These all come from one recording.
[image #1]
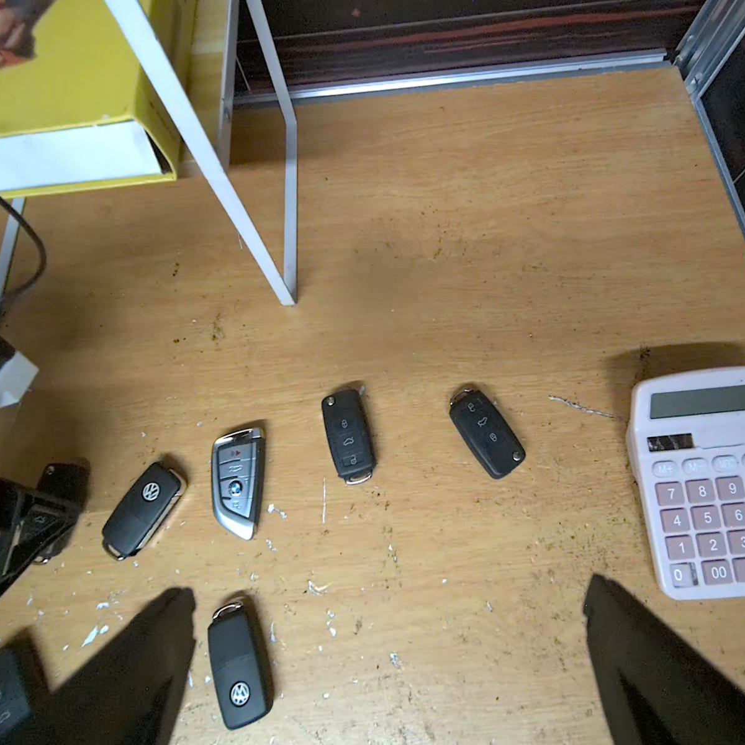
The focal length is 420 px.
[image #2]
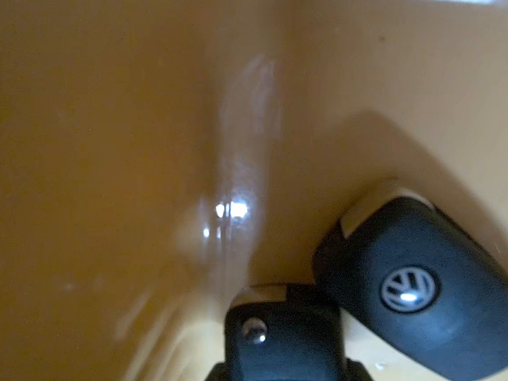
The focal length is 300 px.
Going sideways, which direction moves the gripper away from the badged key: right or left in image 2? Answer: left
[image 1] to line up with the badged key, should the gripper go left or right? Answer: left
